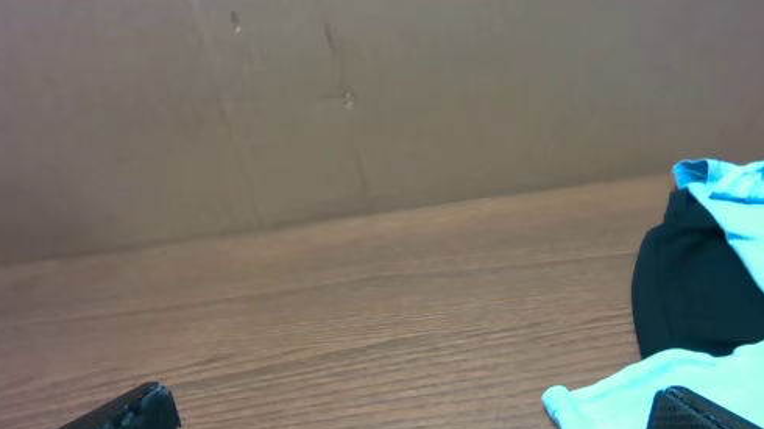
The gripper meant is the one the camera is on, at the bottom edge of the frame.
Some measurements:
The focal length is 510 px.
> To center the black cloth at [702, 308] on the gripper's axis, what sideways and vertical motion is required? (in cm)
right by 21.2 centimeters; down by 13.7 centimeters
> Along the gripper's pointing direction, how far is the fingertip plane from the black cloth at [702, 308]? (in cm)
~24.2 centimeters
